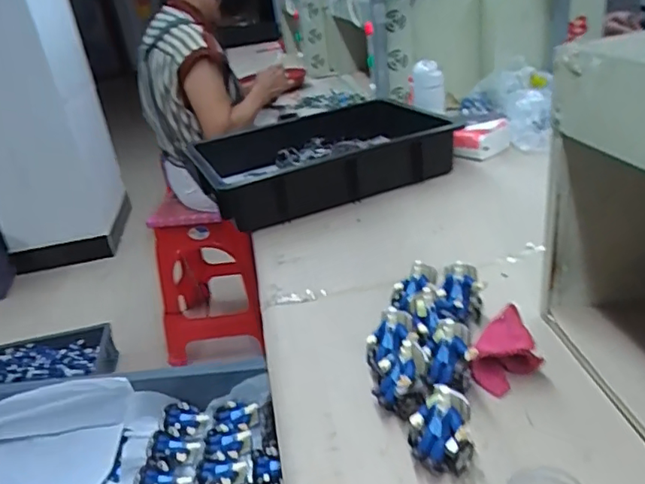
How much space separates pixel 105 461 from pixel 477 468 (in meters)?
0.51

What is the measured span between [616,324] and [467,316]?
154 mm

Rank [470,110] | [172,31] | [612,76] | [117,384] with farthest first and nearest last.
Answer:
[172,31] → [470,110] → [117,384] → [612,76]

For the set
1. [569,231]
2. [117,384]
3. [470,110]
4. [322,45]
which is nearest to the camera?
[569,231]

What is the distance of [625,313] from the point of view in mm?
586

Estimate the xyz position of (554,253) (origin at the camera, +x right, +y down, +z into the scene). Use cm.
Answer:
(23.4, 1.2, 56.2)

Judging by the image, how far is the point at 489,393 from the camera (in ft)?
1.67

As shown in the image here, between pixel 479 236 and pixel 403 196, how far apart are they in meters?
0.15

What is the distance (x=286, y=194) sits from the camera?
93.1 centimetres

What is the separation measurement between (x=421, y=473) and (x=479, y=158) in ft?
2.50

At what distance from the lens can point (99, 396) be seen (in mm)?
795

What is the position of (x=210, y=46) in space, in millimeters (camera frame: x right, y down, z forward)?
(-324, -565, 1615)

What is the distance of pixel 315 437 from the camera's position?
0.50 m

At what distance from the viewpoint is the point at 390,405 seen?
0.49m

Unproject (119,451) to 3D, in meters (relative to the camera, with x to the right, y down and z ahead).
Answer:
(-0.278, 0.287, 0.762)

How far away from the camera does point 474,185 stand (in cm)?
101.0

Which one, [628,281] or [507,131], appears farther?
[507,131]

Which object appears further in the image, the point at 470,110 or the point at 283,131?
the point at 470,110

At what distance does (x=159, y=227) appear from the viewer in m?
1.74

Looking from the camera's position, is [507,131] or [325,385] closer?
[325,385]

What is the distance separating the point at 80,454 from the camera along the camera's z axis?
757 mm

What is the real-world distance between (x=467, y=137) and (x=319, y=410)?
78.6cm

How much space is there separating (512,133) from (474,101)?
27.1 cm
